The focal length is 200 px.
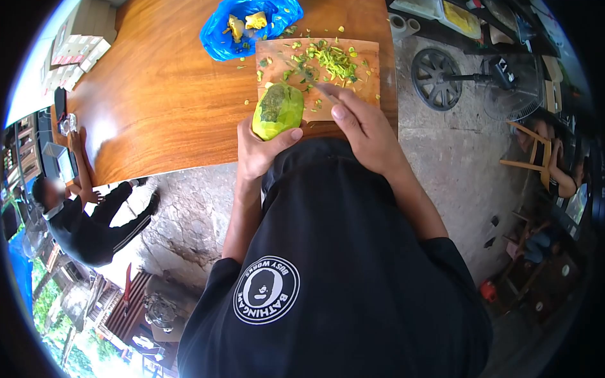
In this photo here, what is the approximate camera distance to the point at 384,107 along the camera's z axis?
530 mm

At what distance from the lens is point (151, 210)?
1.541m

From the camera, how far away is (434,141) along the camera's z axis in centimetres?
132.8

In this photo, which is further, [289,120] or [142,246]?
[142,246]

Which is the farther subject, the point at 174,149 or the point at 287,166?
the point at 174,149

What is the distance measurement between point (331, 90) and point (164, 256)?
2.757m

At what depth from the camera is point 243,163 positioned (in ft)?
0.947

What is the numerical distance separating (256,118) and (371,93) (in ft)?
1.350

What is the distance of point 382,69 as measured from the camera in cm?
49.0

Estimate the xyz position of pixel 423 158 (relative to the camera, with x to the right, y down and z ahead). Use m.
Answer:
(1.015, -0.256, 1.419)

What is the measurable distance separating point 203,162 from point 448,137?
177.5cm

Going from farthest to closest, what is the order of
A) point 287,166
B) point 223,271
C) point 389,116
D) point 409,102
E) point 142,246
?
point 142,246 → point 409,102 → point 389,116 → point 287,166 → point 223,271

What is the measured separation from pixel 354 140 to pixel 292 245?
0.149 meters

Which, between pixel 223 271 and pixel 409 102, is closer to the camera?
pixel 223 271

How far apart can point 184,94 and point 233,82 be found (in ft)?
0.607

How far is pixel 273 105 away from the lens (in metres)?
0.244

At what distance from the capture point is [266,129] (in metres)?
0.259

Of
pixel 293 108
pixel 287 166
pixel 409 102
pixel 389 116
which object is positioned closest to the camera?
pixel 293 108

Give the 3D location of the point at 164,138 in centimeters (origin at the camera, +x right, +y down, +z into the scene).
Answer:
(-51.1, -18.6, 58.5)

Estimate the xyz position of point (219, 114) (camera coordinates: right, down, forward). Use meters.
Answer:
(-0.267, -0.239, 0.557)

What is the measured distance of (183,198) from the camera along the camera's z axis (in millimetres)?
1645

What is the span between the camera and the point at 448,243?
29.4 centimetres

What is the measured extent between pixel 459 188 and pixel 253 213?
2028mm
